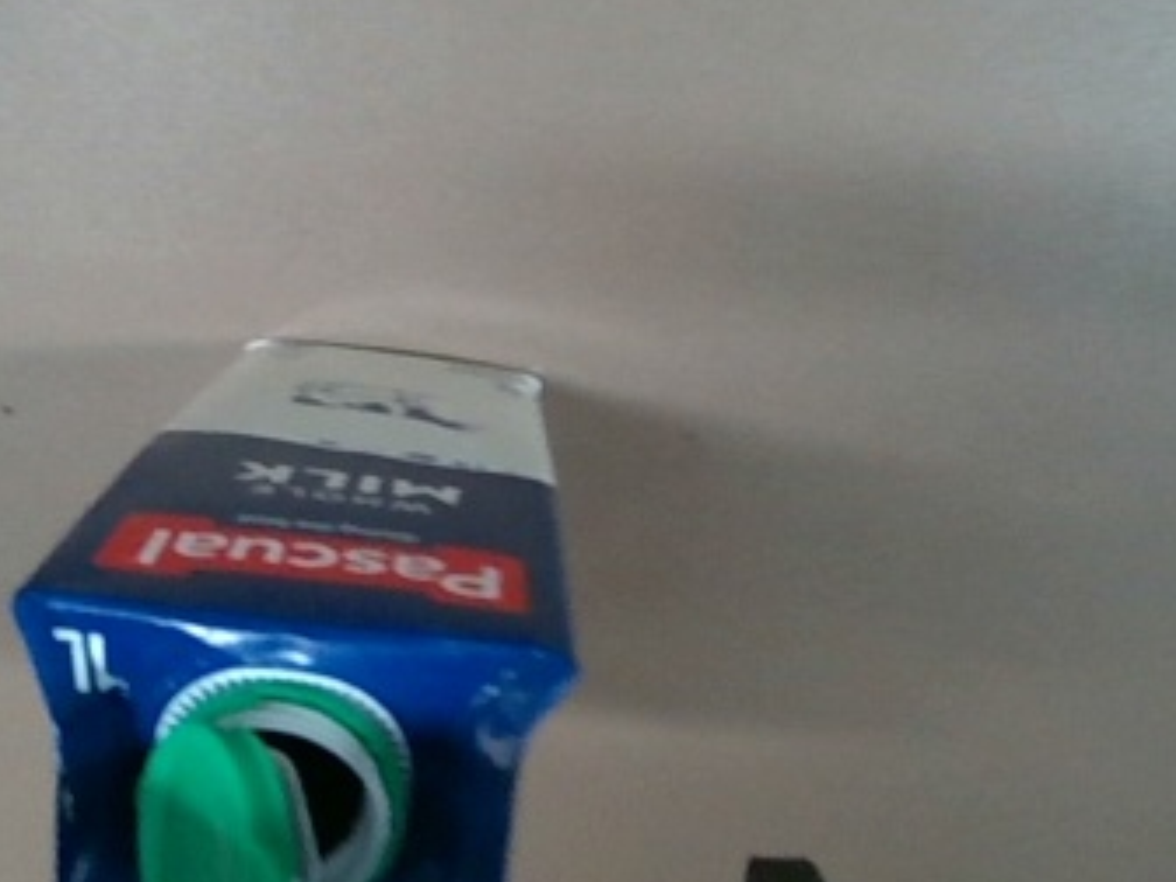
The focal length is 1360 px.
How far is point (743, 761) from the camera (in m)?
0.375
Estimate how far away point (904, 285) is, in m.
0.344
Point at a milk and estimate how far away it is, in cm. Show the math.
Position in the image: (320, 617)
Opposite edges: (52, 730), (514, 787)
Size in pixels = sqrt((514 - 52)^2 + (787 - 730)^2) = 466 px
Actual size ≈ 5.8 cm
Depth = focal length * actual size / size in pixels = 1360 * 5.8 / 466 = 16.9 cm
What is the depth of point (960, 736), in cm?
37.1
